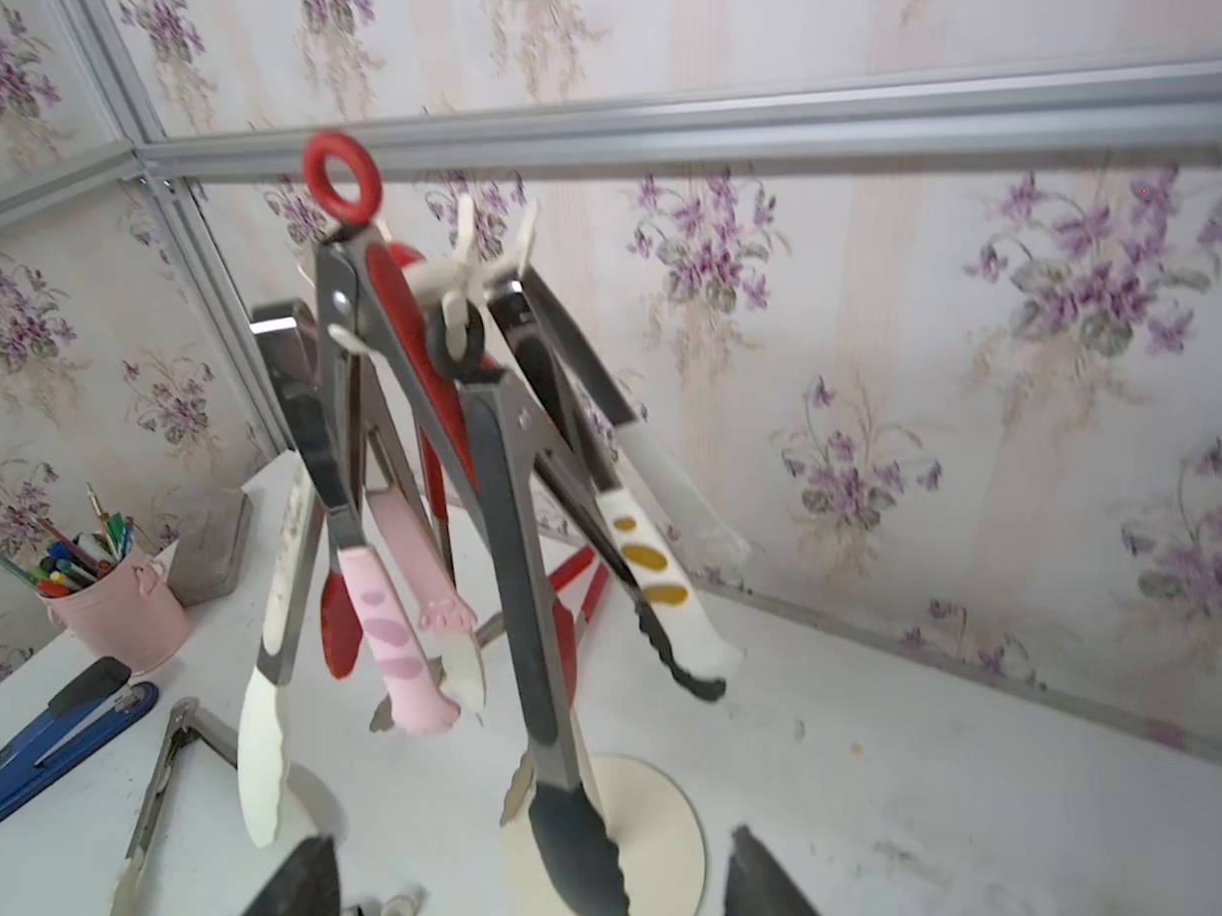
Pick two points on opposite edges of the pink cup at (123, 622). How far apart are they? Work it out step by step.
Physical size ~ 10.9 cm
Edges: (99, 577), (148, 670)
Size in the image = sqrt((148 - 99)**2 + (670 - 577)**2) = 105 px
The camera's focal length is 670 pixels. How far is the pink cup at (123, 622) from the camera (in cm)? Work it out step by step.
Distance from the camera = focal length * physical size / size in the image = 670 * 10.9 / 105 = 69.6 cm
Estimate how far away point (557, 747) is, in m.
0.24
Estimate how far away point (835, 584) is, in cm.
60.0
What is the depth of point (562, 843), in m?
0.26
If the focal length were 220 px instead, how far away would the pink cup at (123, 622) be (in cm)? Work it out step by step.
Distance from the camera = focal length * physical size / size in the image = 220 * 10.9 / 105 = 22.8 cm
